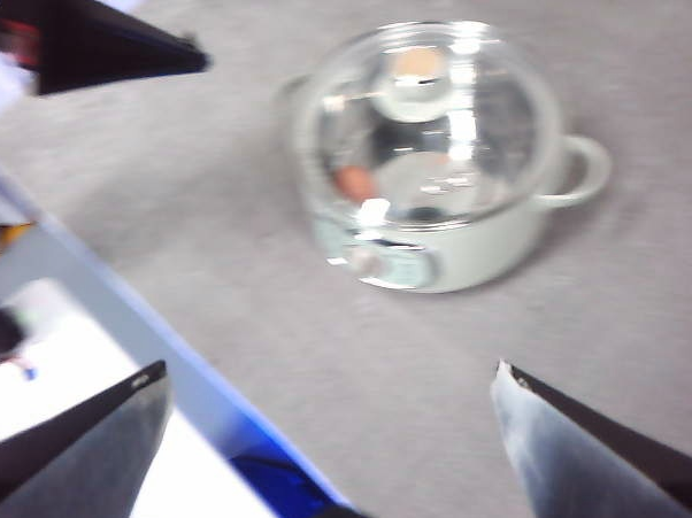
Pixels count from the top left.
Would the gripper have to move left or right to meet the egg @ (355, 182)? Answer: right
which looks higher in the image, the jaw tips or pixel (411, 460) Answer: the jaw tips
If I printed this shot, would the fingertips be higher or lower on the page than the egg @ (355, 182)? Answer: lower
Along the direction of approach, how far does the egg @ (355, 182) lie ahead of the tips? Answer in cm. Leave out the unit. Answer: 42.5
